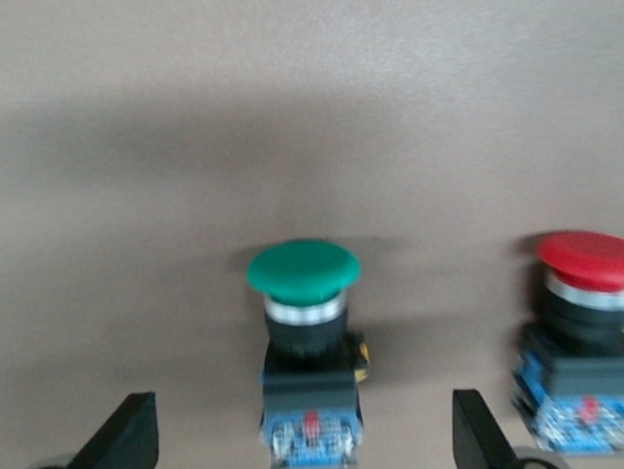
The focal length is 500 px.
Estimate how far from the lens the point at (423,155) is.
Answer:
17.6 cm
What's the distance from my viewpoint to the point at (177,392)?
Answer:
20.2 cm
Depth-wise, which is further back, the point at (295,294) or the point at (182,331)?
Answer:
the point at (182,331)
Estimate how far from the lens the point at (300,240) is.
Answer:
18.5 cm
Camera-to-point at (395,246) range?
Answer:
18.5 cm
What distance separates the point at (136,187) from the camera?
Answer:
18.0 cm
